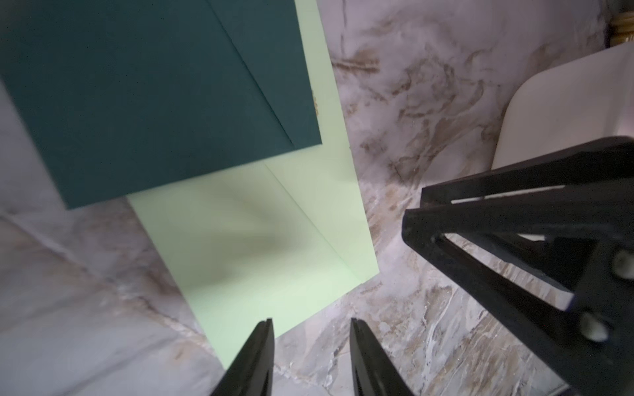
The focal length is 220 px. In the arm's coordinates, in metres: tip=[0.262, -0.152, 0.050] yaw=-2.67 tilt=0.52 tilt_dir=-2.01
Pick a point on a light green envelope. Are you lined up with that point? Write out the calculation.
Light green envelope: at (258, 231)
Where the gripper would land: (286, 285)
Gap right in the image ≈ -0.015 m
Gap up in the image ≈ 0.032 m
Image right, in the arm's axes = (cos(yaw), sin(yaw)) = (cos(-2.67), sin(-2.67)) = (-0.891, -0.454)
Image up, in the arm's axes = (-sin(yaw), cos(yaw)) = (0.454, -0.891)
Move = gap right * image right + gap up * image up = -0.015 * (-0.891, -0.454) + 0.032 * (0.454, -0.891) = (0.028, -0.022) m
New position = tip + move = (0.262, -0.152) + (0.028, -0.022) = (0.290, -0.174) m
Distance to move = sqrt(0.028^2 + (-0.022)^2) = 0.036 m
Lined up (within 0.02 m)? 0.036 >= 0.02, so no
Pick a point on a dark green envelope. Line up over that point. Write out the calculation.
Dark green envelope: at (157, 92)
Where the gripper would land: (286, 285)
Gap right in the image ≈ -0.054 m
Gap up in the image ≈ 0.093 m
Image right, in the arm's axes = (cos(yaw), sin(yaw)) = (cos(-2.67), sin(-2.67)) = (-0.891, -0.454)
Image up, in the arm's axes = (-sin(yaw), cos(yaw)) = (0.454, -0.891)
Move = gap right * image right + gap up * image up = -0.054 * (-0.891, -0.454) + 0.093 * (0.454, -0.891) = (0.090, -0.058) m
New position = tip + move = (0.262, -0.152) + (0.090, -0.058) = (0.352, -0.210) m
Distance to move = sqrt(0.090^2 + (-0.058)^2) = 0.107 m
Already lined up (within 0.02 m)? 0.107 >= 0.02, so no
